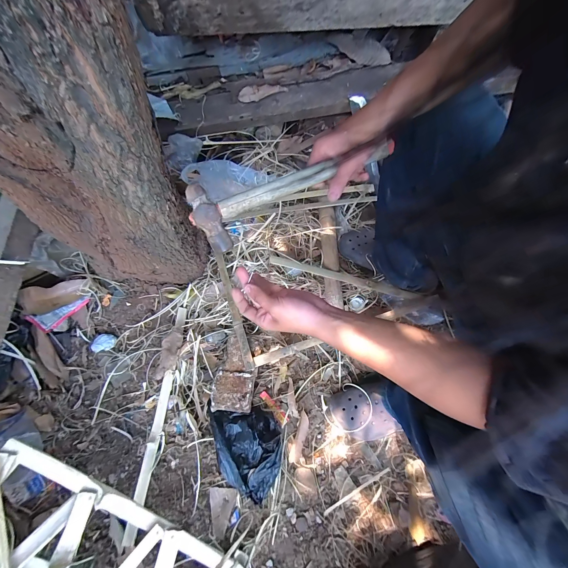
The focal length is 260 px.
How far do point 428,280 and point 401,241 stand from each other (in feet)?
0.452

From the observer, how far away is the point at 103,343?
0.648 meters

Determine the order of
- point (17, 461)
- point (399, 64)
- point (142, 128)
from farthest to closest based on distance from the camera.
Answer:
point (399, 64)
point (17, 461)
point (142, 128)

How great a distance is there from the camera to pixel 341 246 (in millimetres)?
724

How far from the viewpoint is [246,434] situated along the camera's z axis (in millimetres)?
594

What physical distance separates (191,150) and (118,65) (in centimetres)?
52.7

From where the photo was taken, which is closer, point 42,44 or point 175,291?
point 42,44

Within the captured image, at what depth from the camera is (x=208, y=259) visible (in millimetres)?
721

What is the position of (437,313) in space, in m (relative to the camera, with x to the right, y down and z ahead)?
(0.397, 0.076, 0.663)

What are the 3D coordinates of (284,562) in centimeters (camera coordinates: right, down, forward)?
(0.0, 58.7, 53.9)

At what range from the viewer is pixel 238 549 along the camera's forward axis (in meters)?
0.536

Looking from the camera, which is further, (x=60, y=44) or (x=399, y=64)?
(x=399, y=64)

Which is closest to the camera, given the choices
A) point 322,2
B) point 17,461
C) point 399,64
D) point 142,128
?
point 142,128

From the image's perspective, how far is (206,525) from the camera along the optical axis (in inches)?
22.29

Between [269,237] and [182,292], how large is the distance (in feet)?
0.937

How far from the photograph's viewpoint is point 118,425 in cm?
61.6

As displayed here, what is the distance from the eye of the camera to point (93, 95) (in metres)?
0.278

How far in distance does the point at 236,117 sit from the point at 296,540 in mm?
1097

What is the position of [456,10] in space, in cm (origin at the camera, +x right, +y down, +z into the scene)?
(40.8, -64.7, 60.5)

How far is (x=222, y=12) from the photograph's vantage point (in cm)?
63.0

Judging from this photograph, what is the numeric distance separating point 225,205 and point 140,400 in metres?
0.561

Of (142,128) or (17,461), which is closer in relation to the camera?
(142,128)

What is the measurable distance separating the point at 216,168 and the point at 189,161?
108 mm
